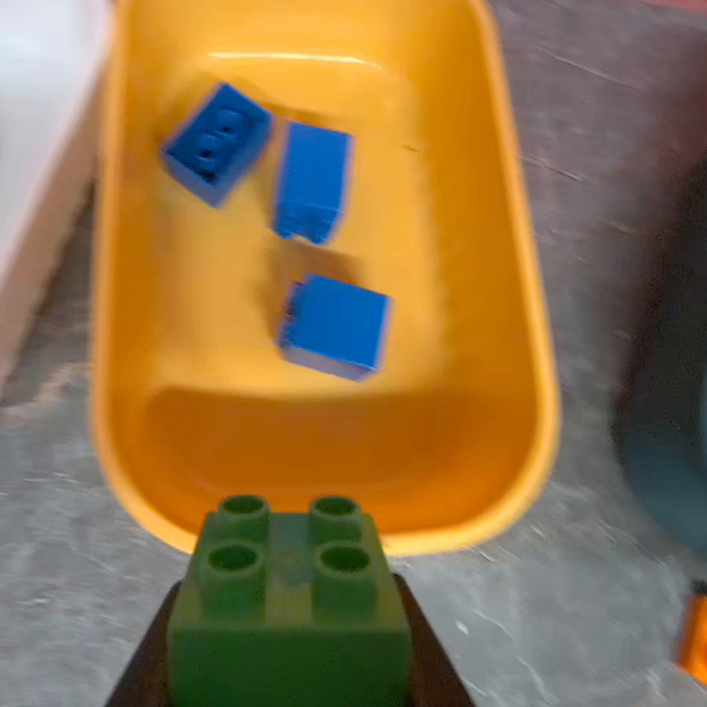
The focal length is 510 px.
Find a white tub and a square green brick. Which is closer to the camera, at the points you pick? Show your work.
White tub: at (67, 193), depth ≈ 21.4 cm
Square green brick: at (289, 643), depth ≈ 6.6 cm
Comparison: 6.6 < 21.4
Closer: square green brick
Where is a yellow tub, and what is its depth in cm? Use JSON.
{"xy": [532, 303], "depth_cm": 19.4}
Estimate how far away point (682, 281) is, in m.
0.250
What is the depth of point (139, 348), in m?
0.213
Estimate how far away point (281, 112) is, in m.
0.277
